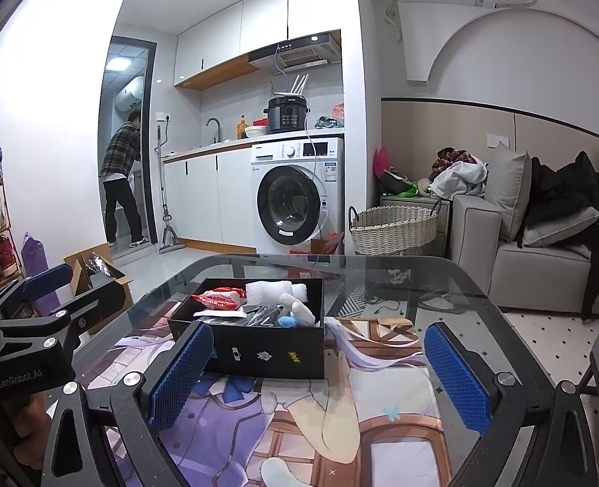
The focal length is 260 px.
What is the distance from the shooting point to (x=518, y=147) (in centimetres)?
124.3

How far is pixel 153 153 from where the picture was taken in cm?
209.4

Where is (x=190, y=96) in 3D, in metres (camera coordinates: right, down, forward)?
(-1.217, -1.603, 2.315)

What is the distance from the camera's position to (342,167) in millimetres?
1406

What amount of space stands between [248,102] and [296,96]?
892 mm

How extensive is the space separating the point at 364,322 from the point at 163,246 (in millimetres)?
2351

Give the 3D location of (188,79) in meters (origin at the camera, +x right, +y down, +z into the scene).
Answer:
(-1.124, -1.621, 2.009)

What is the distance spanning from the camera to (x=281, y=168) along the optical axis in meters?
1.48

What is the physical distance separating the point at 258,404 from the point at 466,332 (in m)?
0.34

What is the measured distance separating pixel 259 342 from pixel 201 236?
7.000 feet

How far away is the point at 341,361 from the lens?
28.4 centimetres

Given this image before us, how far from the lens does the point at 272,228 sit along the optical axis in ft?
5.29

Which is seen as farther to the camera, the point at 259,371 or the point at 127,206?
the point at 127,206

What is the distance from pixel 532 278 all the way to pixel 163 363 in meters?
1.38

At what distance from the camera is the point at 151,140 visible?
2054 mm

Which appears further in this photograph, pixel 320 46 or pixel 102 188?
pixel 102 188

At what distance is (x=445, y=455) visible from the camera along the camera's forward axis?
13.7cm

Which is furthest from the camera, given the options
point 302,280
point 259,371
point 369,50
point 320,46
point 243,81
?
point 243,81

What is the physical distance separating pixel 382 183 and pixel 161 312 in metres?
1.44

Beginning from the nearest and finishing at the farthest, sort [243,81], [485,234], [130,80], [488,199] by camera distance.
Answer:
[485,234]
[488,199]
[243,81]
[130,80]

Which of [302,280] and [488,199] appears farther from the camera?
[488,199]

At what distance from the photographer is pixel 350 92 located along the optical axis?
1.26 metres

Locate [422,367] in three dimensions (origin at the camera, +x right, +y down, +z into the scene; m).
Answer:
(0.142, 0.146, 0.253)
